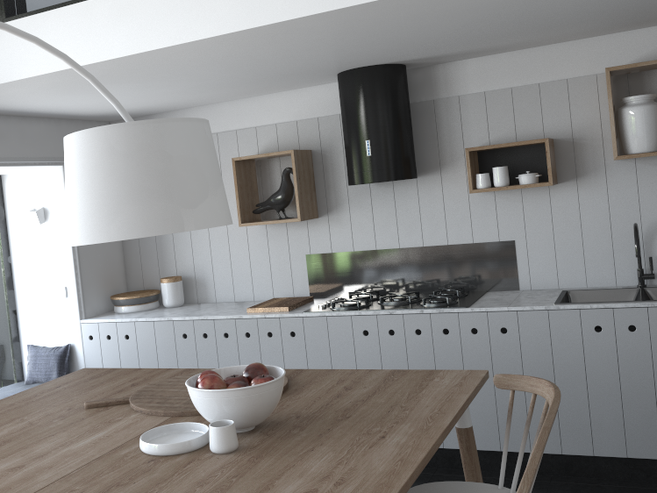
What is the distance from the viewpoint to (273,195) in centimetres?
503

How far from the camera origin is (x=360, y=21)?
325 centimetres

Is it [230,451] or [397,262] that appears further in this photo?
[397,262]

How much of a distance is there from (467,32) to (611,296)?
169 cm

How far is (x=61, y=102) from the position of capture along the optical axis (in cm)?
444

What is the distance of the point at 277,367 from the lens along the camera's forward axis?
2506 millimetres

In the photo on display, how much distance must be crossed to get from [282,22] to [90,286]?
2995mm

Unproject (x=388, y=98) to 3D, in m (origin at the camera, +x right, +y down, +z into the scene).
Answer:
(0.34, -0.86, 4.50)

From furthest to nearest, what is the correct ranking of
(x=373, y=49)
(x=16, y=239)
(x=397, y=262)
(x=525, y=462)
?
(x=16, y=239) > (x=397, y=262) > (x=525, y=462) > (x=373, y=49)

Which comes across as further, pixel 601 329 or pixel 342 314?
pixel 342 314

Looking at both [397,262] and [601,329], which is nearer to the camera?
[601,329]

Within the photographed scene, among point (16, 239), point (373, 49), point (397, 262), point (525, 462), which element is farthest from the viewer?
point (16, 239)

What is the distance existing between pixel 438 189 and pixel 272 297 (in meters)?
1.36

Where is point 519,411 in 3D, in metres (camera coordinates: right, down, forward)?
(1.00, 0.87, 4.23)

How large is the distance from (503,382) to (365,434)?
1.84 ft

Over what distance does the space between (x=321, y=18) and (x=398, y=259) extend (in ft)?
7.12

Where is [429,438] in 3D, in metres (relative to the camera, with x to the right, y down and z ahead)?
(0.28, 0.53, 2.20)

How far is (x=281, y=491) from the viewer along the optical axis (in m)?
1.90

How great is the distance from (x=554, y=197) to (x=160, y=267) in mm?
2769

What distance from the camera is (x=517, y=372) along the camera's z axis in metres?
4.21

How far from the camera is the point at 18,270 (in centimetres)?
543

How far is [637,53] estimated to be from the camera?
4.37 metres

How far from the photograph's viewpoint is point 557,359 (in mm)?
4128
